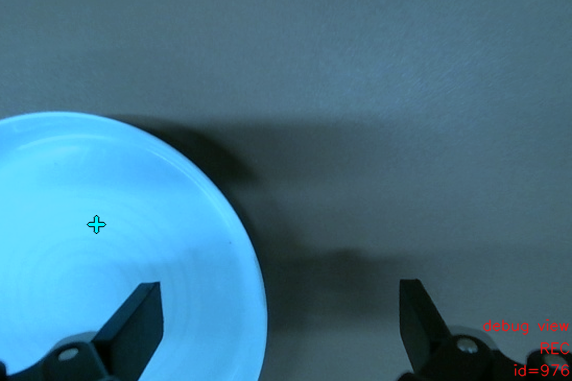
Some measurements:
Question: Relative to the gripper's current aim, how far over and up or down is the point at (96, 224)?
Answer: left by 3.7 inches and up by 0.5 inches

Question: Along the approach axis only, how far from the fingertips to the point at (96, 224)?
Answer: roughly 1.6 inches

